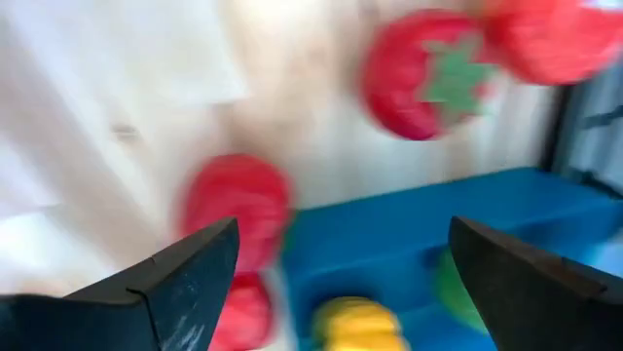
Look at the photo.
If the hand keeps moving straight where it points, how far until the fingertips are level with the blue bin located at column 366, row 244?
Approx. 7.5 cm.
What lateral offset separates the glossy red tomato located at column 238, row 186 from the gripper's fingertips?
Left: 5.1 cm.
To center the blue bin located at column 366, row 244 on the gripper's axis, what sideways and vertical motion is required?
Right: 2.1 cm / down: 5.3 cm.
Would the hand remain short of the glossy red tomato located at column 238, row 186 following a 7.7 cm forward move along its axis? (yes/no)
No.
